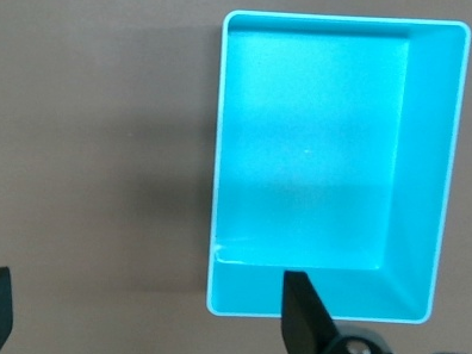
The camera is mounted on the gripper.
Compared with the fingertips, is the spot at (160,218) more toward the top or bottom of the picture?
top

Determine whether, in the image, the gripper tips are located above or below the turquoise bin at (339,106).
below

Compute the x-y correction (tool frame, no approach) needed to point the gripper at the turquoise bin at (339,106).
20.3 centimeters to the right; 2.5 centimeters up

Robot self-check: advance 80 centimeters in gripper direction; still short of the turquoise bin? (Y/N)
N

